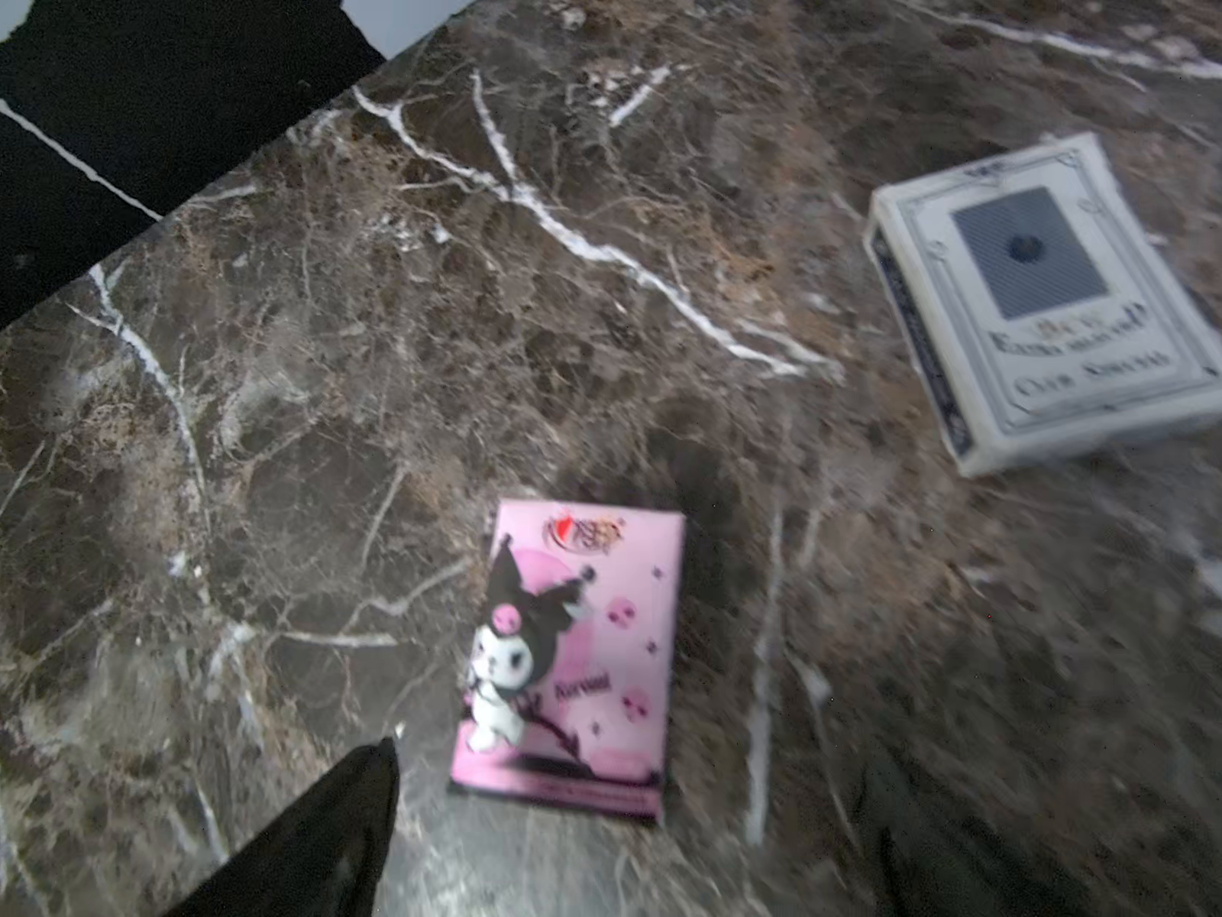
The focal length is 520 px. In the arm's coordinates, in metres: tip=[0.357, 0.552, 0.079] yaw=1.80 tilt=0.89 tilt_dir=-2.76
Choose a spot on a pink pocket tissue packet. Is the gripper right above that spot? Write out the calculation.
Pink pocket tissue packet: at (577, 658)
Where the gripper would land: (645, 753)
Offset right in the image ≈ -0.016 m
Offset up in the image ≈ 0.019 m
Image right, in the arm's axes = (cos(yaw), sin(yaw)) = (cos(1.80), sin(1.80)) = (-0.227, 0.974)
Image up, in the arm's axes = (-sin(yaw), cos(yaw)) = (-0.974, -0.227)
Move = offset right × image right + offset up × image up = -0.016 × (-0.227, 0.974) + 0.019 × (-0.974, -0.227) = (-0.015, -0.020) m
Target = tip + move = (0.357, 0.552) + (-0.015, -0.020) = (0.342, 0.532) m
Distance to move = √((-0.015)² + (-0.020)²) = 0.025 m
Lined up (within 0.02 m)? 0.025 ≥ 0.02, so no
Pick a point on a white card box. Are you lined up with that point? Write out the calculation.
White card box: at (1052, 302)
Where the gripper would land: (645, 753)
Offset right in the image ≈ 0.118 m
Offset up in the image ≈ 0.108 m
Image right, in the arm's axes = (cos(yaw), sin(yaw)) = (cos(1.80), sin(1.80)) = (-0.227, 0.974)
Image up, in the arm's axes = (-sin(yaw), cos(yaw)) = (-0.974, -0.227)
Move = offset right × image right + offset up × image up = 0.118 × (-0.227, 0.974) + 0.108 × (-0.974, -0.227) = (-0.132, 0.090) m
Target = tip + move = (0.357, 0.552) + (-0.132, 0.090) = (0.225, 0.642) m
Distance to move = √((-0.132)² + 0.090²) = 0.160 m
Lined up (within 0.02 m)? 0.160 ≥ 0.02, so no
